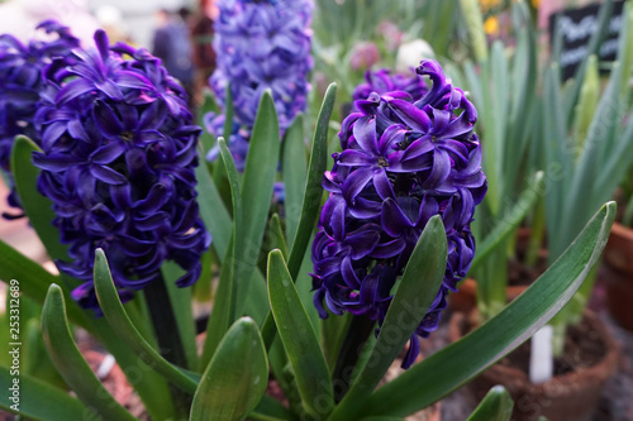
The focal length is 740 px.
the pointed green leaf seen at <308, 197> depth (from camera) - 311 millimeters.
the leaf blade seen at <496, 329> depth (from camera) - 324 millimeters.
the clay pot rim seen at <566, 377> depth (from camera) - 464 millimeters.
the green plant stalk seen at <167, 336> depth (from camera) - 381 millimeters.
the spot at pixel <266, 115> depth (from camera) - 374 millimeters.
